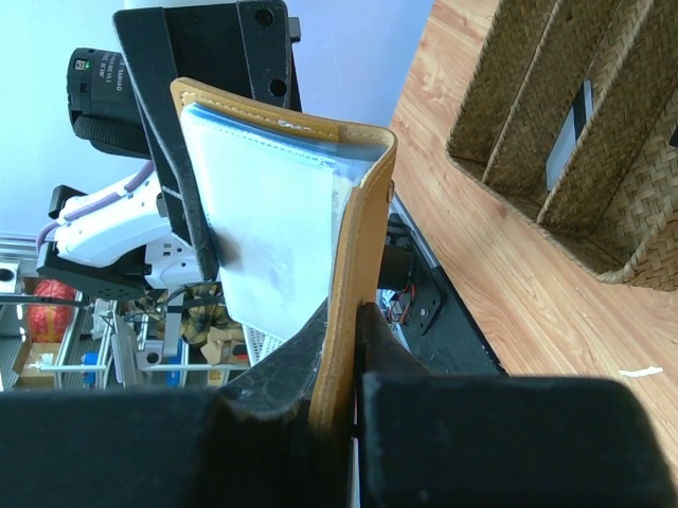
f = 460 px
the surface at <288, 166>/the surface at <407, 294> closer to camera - The surface at <288, 166>.
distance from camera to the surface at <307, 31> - 70.2 cm.
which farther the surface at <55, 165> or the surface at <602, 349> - The surface at <55, 165>.
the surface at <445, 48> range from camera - 60.8 cm.
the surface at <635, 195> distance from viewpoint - 32.4 cm.
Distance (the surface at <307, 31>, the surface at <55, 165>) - 45.8 cm.
